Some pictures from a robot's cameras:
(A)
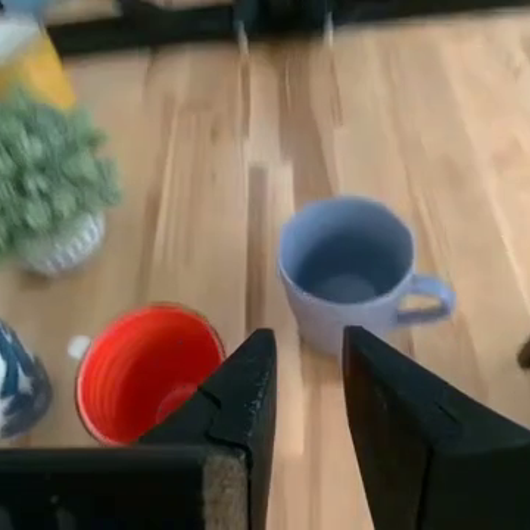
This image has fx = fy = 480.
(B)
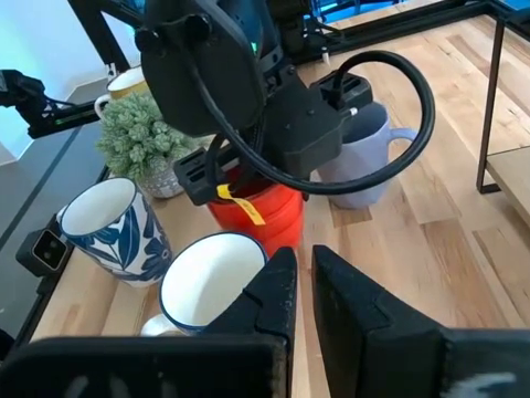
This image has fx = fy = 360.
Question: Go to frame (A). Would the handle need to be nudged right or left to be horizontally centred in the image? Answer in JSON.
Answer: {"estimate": "left"}

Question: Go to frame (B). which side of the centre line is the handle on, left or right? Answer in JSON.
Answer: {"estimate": "left"}

